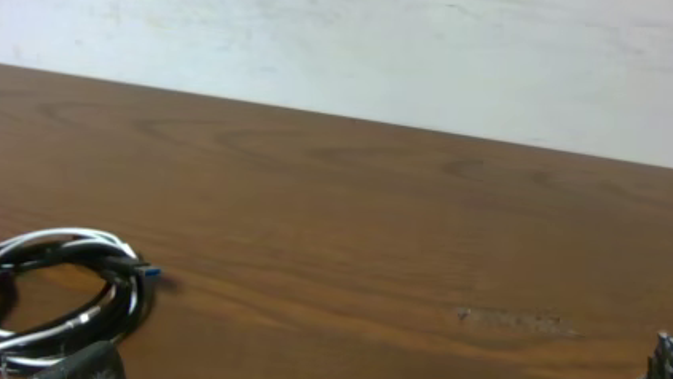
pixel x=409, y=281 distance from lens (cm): 37
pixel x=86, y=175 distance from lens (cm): 47
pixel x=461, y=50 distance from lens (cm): 55
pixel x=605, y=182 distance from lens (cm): 52
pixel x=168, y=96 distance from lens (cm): 64
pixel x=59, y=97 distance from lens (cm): 61
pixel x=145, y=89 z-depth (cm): 65
